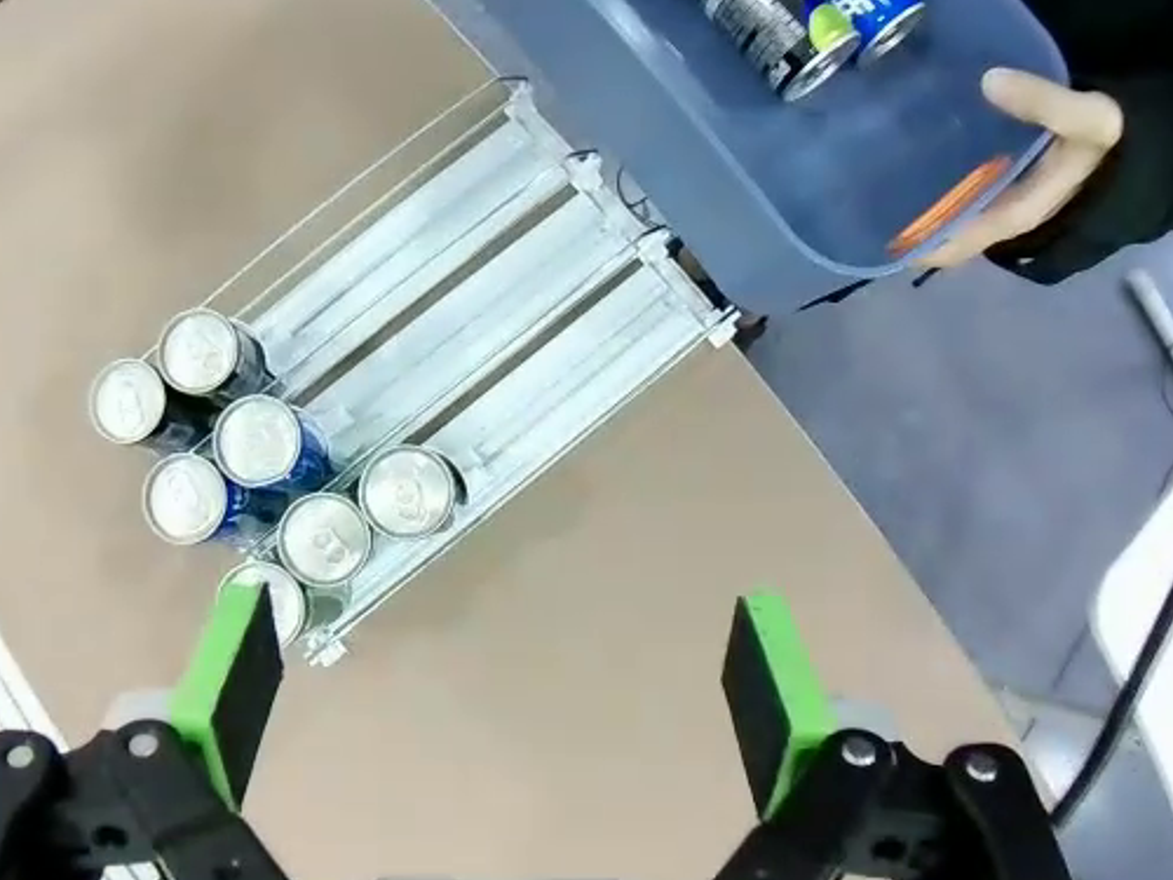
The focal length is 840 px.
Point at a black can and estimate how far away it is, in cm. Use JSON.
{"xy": [132, 409], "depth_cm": 48.2}
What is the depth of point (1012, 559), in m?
1.464
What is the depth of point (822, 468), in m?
0.587
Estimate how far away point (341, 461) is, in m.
0.589
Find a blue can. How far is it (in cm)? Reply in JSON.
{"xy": [268, 444], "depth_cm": 46.0}
